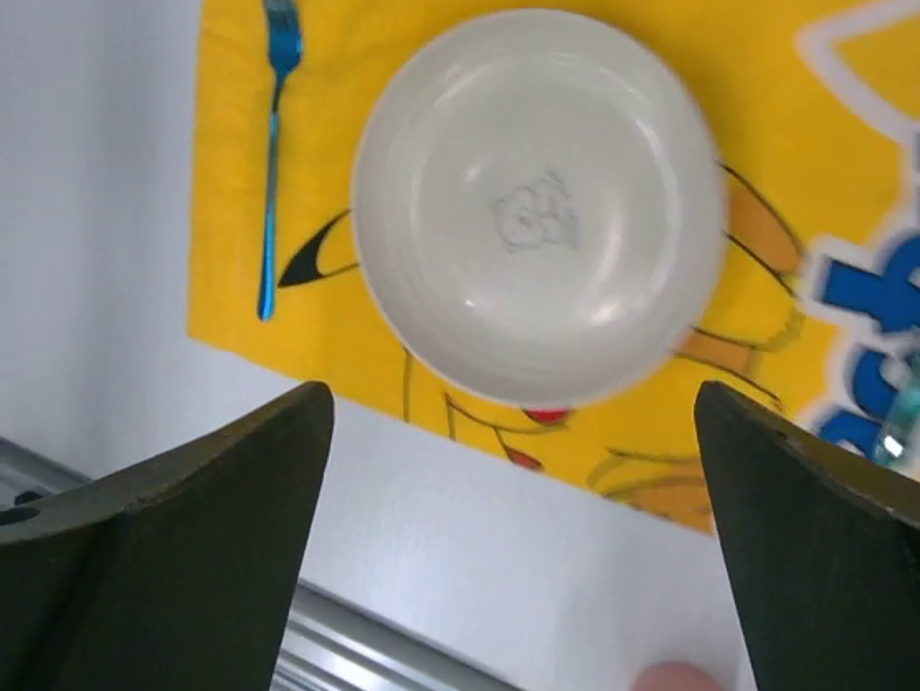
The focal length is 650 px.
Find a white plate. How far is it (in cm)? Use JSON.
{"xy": [537, 184], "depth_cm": 34.2}
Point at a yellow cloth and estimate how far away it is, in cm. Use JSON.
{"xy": [823, 27], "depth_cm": 28.4}
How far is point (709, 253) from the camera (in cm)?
30.0
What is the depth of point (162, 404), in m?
0.483
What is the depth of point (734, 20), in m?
0.296
